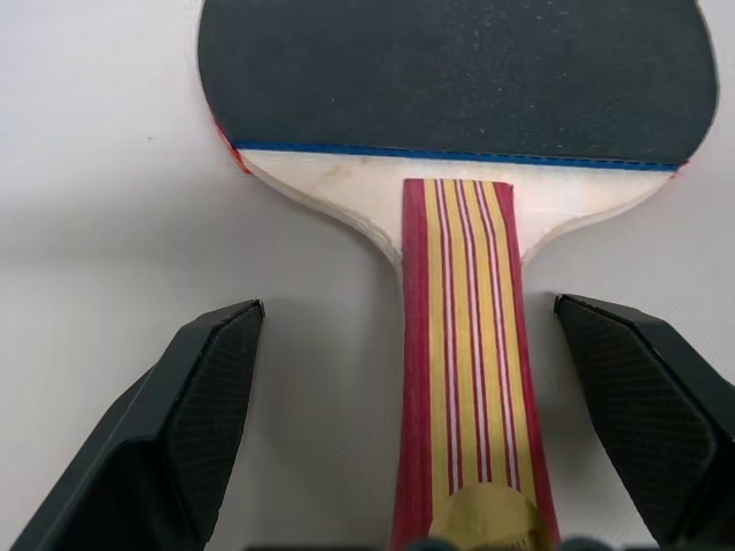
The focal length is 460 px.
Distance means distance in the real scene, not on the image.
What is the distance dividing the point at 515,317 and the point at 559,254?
34 millimetres

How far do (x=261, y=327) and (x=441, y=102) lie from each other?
71 millimetres

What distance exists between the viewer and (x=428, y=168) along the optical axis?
0.106 m

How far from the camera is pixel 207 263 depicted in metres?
0.111

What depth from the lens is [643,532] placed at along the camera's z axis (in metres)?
0.088

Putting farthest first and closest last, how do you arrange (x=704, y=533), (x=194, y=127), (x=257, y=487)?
(x=194, y=127)
(x=257, y=487)
(x=704, y=533)

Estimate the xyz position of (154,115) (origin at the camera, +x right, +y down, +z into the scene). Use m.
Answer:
(-0.061, -0.047, 0.130)

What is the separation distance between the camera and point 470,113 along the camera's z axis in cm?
11.2

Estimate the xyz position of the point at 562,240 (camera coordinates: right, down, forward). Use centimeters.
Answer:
(4.9, -0.9, 11.0)

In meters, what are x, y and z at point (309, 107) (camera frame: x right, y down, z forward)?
(-0.013, -0.042, 0.112)

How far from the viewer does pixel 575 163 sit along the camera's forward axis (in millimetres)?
110

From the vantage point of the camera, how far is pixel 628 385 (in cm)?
7.6

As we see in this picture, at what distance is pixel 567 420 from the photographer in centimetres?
9.8

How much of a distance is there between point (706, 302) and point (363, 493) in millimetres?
93

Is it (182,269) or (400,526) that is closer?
(400,526)

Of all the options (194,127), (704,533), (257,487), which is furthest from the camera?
(194,127)

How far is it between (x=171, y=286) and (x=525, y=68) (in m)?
0.106

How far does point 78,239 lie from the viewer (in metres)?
0.115

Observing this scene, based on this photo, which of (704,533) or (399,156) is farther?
(399,156)

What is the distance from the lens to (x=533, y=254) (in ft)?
0.348

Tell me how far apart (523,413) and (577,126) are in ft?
0.246

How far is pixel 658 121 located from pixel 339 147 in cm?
8.9

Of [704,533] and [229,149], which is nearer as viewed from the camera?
[704,533]
